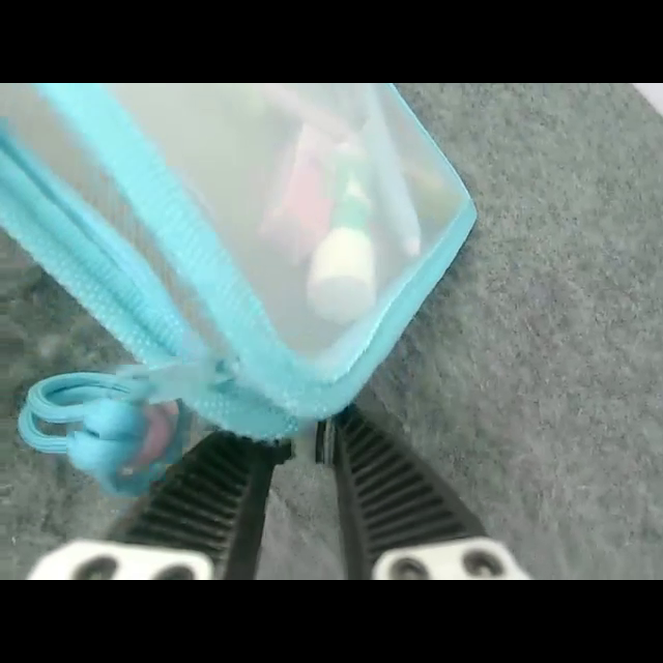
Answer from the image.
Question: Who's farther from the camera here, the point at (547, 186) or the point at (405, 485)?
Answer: point at (547, 186)

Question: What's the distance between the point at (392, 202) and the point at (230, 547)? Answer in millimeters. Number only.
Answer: 173

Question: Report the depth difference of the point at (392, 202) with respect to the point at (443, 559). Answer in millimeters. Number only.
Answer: 143

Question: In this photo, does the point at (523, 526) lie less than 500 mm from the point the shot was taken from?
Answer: yep

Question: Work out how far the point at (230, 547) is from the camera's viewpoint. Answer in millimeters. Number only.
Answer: 80

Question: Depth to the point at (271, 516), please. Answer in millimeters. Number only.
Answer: 192

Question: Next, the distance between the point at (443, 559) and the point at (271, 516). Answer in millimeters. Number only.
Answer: 131

